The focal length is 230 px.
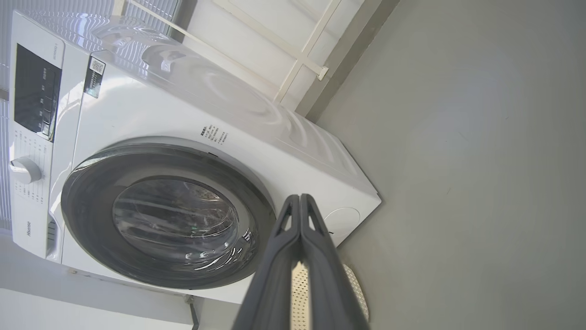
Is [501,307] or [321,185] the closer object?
[501,307]

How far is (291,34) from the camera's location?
3.459 feet

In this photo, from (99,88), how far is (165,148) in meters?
0.139

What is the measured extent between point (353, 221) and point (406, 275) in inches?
6.53

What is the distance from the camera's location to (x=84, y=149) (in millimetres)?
397

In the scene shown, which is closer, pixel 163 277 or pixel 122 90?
pixel 122 90

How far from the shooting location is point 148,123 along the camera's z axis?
396 mm

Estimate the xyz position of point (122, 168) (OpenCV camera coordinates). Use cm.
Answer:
(-31.4, 0.7, 40.9)

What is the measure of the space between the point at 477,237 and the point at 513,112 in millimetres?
246

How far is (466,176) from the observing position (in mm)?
448

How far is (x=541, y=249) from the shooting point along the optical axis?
30.6 cm

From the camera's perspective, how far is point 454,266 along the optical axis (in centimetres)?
40.3

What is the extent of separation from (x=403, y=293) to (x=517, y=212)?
261 millimetres

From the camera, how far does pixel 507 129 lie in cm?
41.1

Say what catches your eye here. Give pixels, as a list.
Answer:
- dark control panel (34,91)
- round dial (25,169)

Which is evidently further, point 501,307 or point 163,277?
point 163,277

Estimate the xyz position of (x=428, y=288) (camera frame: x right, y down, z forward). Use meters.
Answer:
(0.262, 0.237, 0.427)

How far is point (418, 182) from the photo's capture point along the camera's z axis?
544mm
